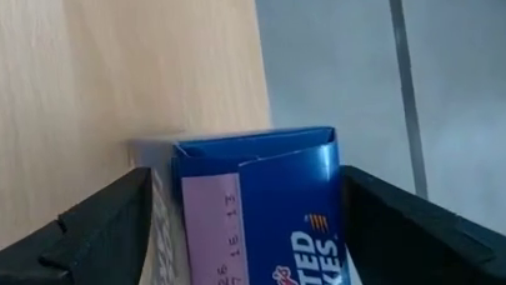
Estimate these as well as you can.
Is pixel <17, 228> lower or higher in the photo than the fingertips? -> lower
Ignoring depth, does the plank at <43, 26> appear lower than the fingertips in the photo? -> no
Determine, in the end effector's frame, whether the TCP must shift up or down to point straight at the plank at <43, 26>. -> up
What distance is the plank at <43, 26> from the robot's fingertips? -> around 131 millimeters
